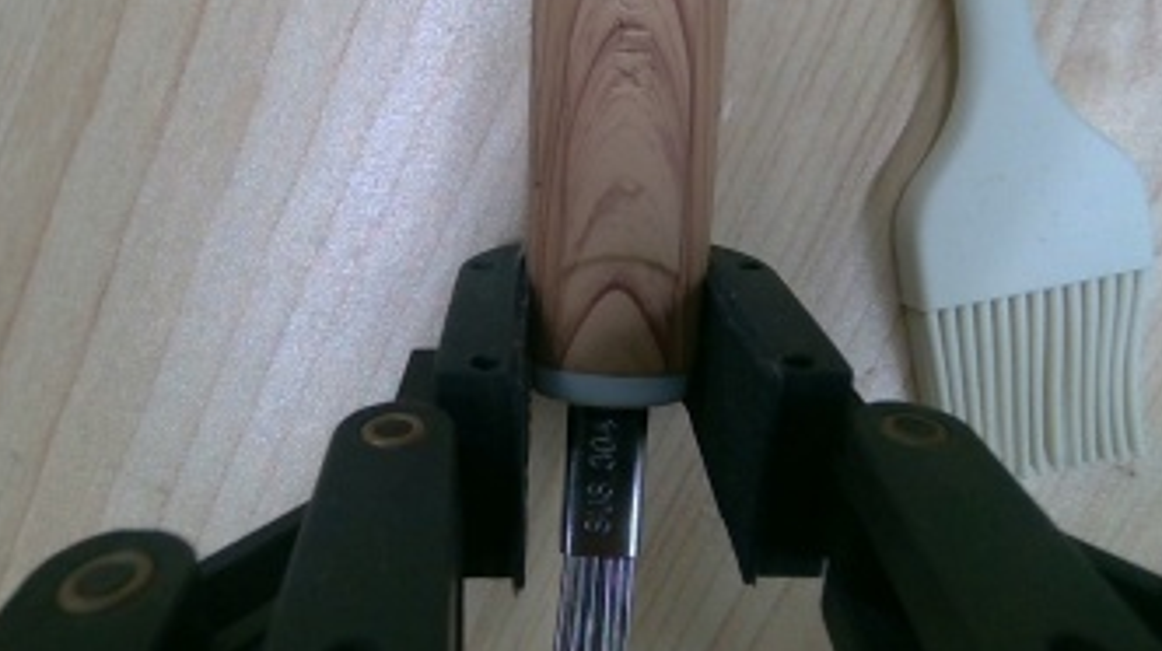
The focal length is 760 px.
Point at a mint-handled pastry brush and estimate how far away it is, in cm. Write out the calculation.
Position in the image: (1027, 250)
Edges: (925, 162), (1132, 162)
Apparent size = 1132 − 925 = 207 px
True size ≈ 2.6 cm
Distance from the camera = focal length × true size ÷ apparent size = 760 × 2.6 ÷ 207 = 9.5 cm
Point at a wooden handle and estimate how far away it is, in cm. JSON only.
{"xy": [628, 110], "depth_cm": 7.9}
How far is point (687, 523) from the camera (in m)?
0.115
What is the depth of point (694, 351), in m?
0.086
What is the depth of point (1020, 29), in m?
0.097
